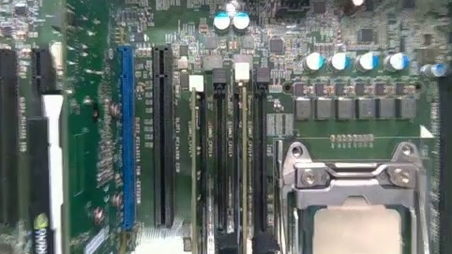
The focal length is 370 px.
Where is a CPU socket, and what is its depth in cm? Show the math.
Location: (360, 223)
Endpoints: (279, 221), (428, 222)
Apparent size = √((428 − 279)² + (222 − 221)²) = 149 px
True size ≈ 7.5 cm
Depth = focal length × true size / apparent size = 370 × 7.5 / 149 = 18.6 cm
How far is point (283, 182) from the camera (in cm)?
18.8
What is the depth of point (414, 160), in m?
0.187
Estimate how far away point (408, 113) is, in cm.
18.3
